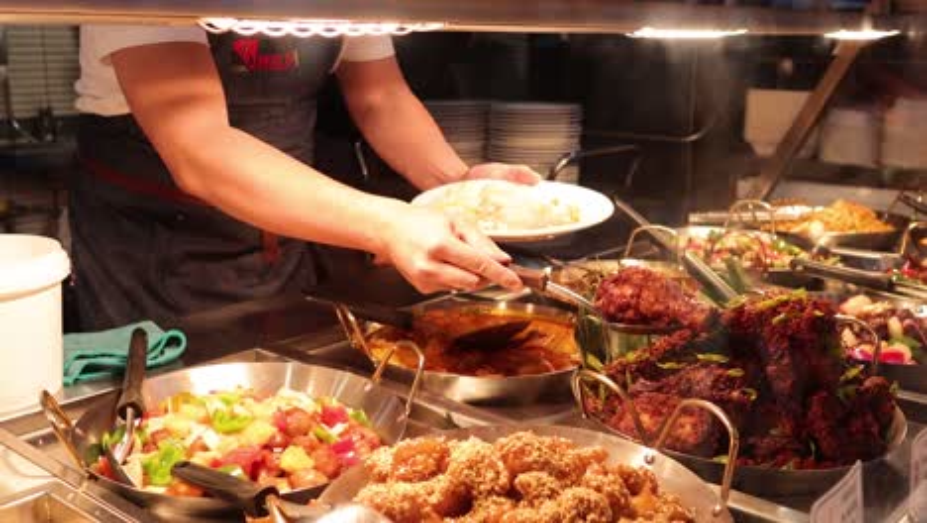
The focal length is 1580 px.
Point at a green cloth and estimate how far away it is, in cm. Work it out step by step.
Location: (115, 351)
Opposite edges: (64, 361), (185, 337)
Size in the image = sqrt((185 - 64)**2 + (361 - 337)**2) = 123 px
Physical size ~ 14.7 cm
Distance = focal length * physical size / size in the image = 1580 * 14.7 / 123 = 188.8 cm
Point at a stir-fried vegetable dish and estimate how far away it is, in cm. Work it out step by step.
Location: (246, 438)
Opposite edges: (102, 444), (375, 432)
Size in the image = sqrt((375 - 102)**2 + (444 - 432)**2) = 273 px
Physical size ~ 29.1 cm
Distance = focal length * physical size / size in the image = 1580 * 29.1 / 273 = 168.4 cm
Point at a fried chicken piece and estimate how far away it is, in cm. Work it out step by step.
Location: (537, 454)
Opposite edges: (496, 446), (581, 472)
Size in the image = sqrt((581 - 496)**2 + (472 - 446)**2) = 89 px
Physical size ~ 8.5 cm
Distance = focal length * physical size / size in the image = 1580 * 8.5 / 89 = 150.9 cm
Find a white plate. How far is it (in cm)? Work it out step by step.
Location: (545, 193)
Opposite edges: (414, 199), (611, 212)
Size in the image = sqrt((611 - 414)**2 + (212 - 199)**2) = 197 px
Physical size ~ 27.0 cm
Distance = focal length * physical size / size in the image = 1580 * 27.0 / 197 = 216.5 cm
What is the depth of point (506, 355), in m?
1.94
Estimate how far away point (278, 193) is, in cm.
189.9
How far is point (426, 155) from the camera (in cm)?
249.2
